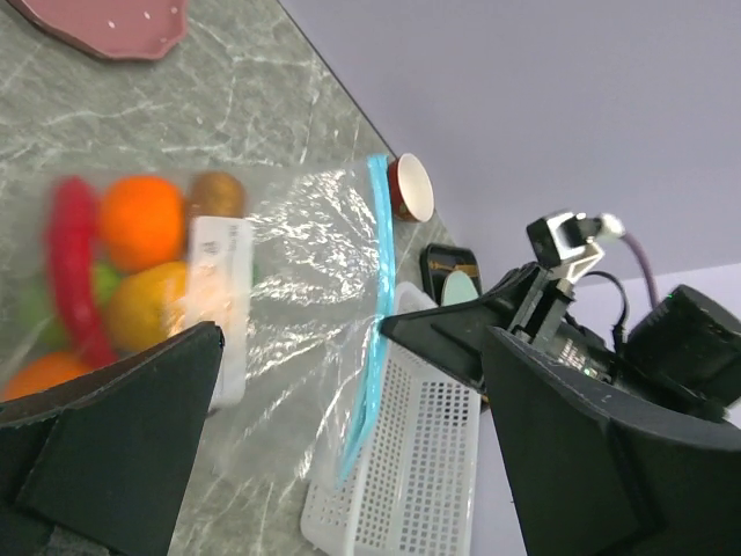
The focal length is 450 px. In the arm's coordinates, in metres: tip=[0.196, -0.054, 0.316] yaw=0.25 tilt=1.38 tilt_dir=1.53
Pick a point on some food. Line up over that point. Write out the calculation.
Food: pixel (147, 327)
Spot straight below the gripper: (1, 385)
Gap right in the picture ≈ 0.016 m
Gap up in the picture ≈ 0.025 m
Picture right, in the arm's axes = (cos(yaw), sin(yaw)) = (cos(0.25), sin(0.25)) = (0.969, 0.247)
Picture up, in the arm's axes = (-sin(yaw), cos(yaw)) = (-0.247, 0.969)
Move = gap right × picture right + gap up × picture up = 0.016 × (0.969, 0.247) + 0.025 × (-0.247, 0.969) = (0.009, 0.028) m
New position = tip + move = (0.196, -0.054) + (0.009, 0.028) = (0.205, -0.026) m
Length of the move = √(0.009² + 0.028²) = 0.029 m
Lined up to begin with (within 0.02 m)? 0.029 ≥ 0.02, so no
